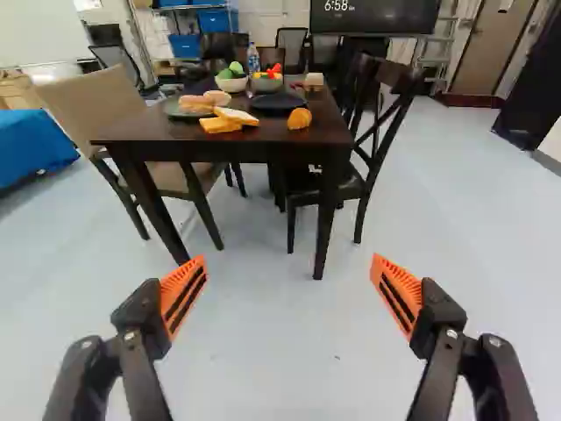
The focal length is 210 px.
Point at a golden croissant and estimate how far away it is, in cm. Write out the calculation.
Pixel: (299, 119)
Edge pixels: (287, 119), (311, 119)
Size in pixels = 311 - 287 = 24 px
True size: about 8.0 cm
Distance from the camera = focal length * true size / size in pixels = 210 * 8.0 / 24 = 70.0 cm
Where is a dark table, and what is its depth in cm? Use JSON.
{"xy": [237, 152], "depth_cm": 62.0}
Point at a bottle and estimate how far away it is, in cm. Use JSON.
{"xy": [253, 59], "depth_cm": 100.6}
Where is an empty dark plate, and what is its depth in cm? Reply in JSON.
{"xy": [277, 103], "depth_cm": 88.2}
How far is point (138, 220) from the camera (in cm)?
116.3
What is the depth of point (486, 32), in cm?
353.7
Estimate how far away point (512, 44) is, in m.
3.586
